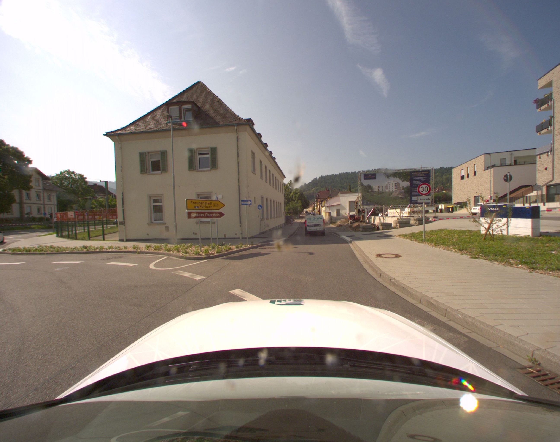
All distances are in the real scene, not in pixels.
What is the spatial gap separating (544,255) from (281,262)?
6.95 metres

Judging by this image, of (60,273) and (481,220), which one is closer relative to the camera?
(60,273)

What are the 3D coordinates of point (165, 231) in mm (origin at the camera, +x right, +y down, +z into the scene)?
(-9561, 971, 16936)

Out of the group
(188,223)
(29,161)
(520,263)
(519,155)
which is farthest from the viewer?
(29,161)

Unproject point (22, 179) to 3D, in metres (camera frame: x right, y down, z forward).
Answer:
(-51.33, -7.83, 41.17)

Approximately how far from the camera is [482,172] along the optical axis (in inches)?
1633

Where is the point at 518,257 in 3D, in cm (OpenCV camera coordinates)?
(595, 95, 531)

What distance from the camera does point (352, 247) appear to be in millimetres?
10013

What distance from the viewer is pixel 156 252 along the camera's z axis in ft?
32.8

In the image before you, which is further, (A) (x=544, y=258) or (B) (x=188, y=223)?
(B) (x=188, y=223)

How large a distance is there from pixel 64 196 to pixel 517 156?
11775 centimetres

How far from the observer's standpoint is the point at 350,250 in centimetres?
916

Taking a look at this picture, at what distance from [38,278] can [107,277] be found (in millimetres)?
2112

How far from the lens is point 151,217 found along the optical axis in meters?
17.2

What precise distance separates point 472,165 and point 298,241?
172 ft

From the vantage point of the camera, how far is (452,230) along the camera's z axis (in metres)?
11.3

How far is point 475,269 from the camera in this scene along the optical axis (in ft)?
15.6

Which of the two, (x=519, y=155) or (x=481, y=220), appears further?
(x=519, y=155)

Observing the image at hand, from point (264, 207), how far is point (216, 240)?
7.89 metres

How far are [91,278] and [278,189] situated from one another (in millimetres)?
28421

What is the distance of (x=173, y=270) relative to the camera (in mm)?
6655

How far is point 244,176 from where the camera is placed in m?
16.1

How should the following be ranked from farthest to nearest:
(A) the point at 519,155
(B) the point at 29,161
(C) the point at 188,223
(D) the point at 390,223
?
(B) the point at 29,161 → (A) the point at 519,155 → (D) the point at 390,223 → (C) the point at 188,223
